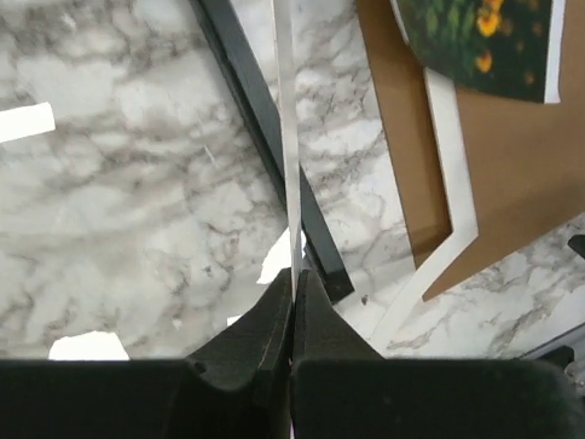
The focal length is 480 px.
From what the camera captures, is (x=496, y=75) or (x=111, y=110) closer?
(x=111, y=110)

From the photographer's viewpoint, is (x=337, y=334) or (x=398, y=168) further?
(x=398, y=168)

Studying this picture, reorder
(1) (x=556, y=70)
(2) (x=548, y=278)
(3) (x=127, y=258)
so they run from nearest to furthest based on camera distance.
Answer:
(3) (x=127, y=258)
(1) (x=556, y=70)
(2) (x=548, y=278)

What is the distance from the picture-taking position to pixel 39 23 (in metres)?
0.308

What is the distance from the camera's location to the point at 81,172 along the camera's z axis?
0.330 m

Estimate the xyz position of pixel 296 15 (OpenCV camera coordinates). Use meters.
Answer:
(0.004, -0.162, 0.376)

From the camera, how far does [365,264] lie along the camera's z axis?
0.436 meters

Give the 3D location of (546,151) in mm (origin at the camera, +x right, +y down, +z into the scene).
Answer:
(286, -76, 514)

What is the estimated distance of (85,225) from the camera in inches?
13.23

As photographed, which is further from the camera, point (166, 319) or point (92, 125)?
point (166, 319)

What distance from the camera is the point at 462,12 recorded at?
0.436 meters

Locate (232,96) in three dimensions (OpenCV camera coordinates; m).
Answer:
(-0.045, -0.094, 0.364)

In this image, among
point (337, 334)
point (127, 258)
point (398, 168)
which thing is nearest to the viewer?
point (337, 334)

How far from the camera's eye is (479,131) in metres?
0.468

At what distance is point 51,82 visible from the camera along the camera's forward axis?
31.5 cm

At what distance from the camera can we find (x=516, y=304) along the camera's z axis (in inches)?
20.94

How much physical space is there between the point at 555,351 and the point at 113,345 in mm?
512

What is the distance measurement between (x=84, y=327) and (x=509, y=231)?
1.396ft

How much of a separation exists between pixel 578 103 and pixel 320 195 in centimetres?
34.6

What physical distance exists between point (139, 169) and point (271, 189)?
10.2 cm

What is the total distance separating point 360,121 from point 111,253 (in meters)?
0.229

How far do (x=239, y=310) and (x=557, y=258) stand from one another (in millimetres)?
398

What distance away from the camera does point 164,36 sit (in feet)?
1.111
